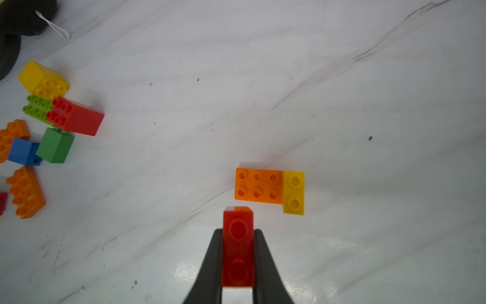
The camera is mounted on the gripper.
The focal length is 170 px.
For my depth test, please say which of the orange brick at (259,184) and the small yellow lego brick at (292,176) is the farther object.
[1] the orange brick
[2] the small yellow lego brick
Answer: 1
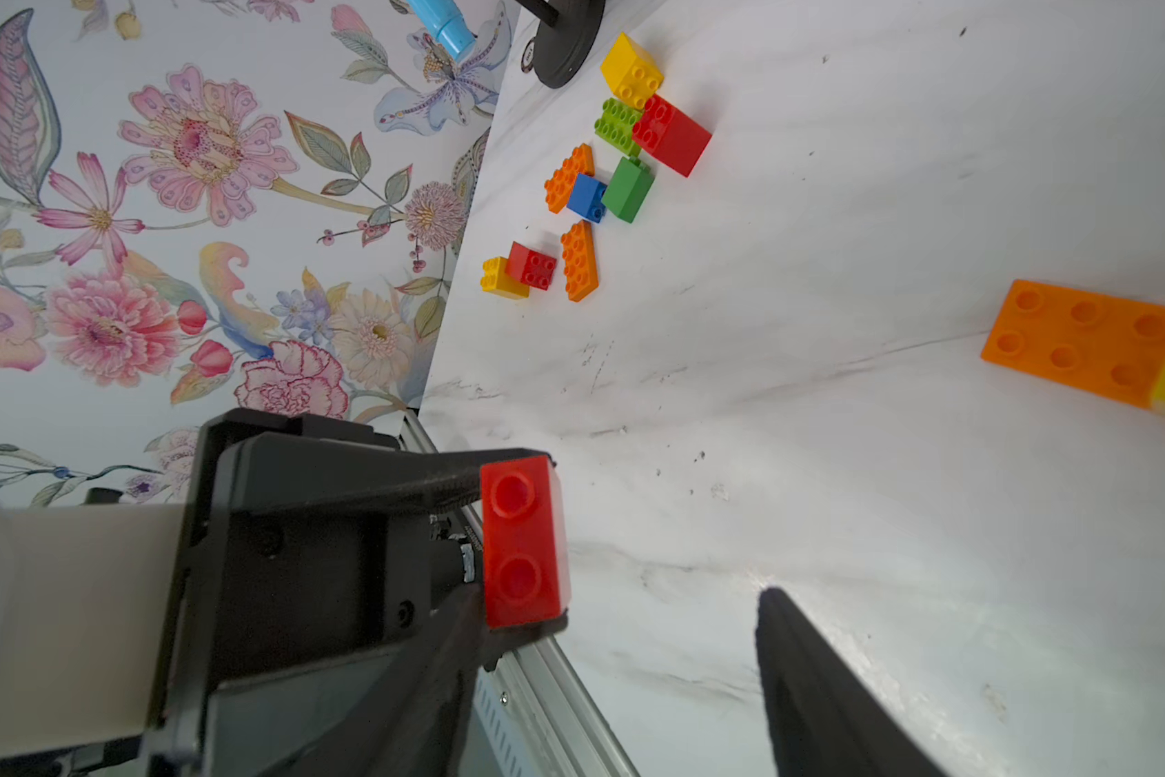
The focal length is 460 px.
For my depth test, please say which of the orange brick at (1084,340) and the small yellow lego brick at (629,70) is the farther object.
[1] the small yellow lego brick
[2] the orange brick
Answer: 1
